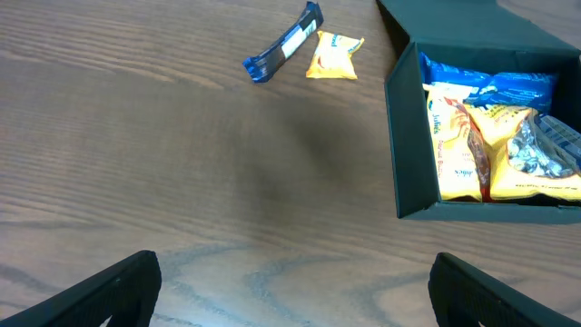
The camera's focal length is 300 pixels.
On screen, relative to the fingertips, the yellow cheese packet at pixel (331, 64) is higher.
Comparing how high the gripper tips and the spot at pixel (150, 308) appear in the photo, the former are higher.
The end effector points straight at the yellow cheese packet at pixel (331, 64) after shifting 4.8 cm to the right and 2.2 cm up.
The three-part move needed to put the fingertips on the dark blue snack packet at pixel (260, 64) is 3.8 cm to the left, 2.3 cm up and 30.0 cm forward.
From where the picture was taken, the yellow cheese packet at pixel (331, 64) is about 36.5 cm away.
